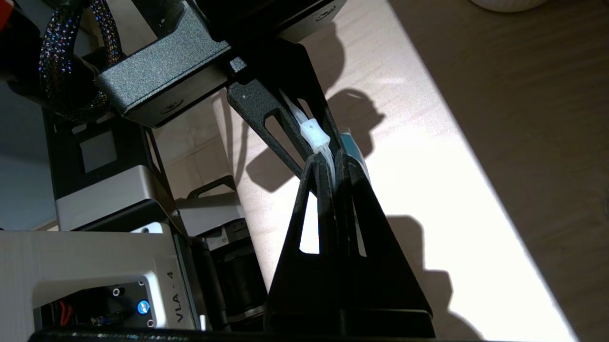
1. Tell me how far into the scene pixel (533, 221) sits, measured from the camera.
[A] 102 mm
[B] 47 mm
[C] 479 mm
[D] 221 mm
D
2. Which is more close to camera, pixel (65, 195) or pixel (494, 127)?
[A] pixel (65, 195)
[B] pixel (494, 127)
B
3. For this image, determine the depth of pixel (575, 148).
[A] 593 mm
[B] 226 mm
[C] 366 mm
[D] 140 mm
B
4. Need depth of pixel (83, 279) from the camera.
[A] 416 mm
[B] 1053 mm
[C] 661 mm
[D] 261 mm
D
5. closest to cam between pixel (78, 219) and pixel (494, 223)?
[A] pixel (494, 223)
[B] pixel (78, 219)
A
